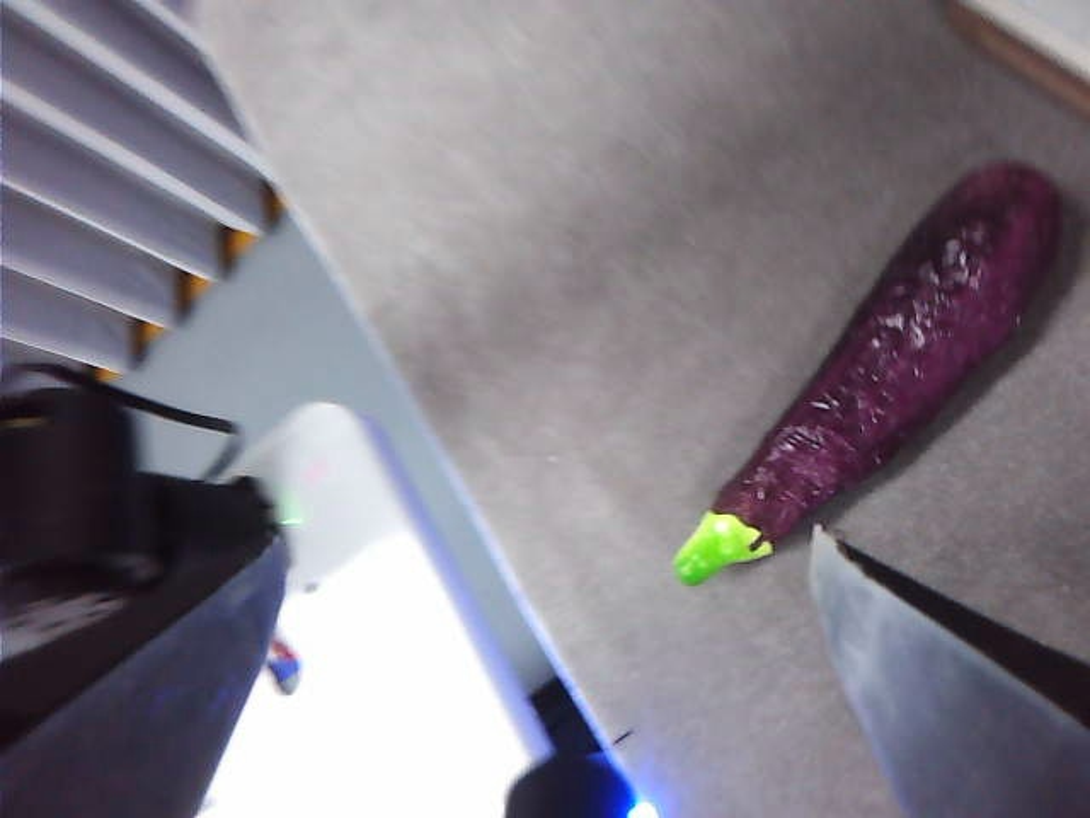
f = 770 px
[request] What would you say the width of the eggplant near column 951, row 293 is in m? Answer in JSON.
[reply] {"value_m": 0.036}
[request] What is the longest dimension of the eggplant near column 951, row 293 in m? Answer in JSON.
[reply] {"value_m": 0.148}
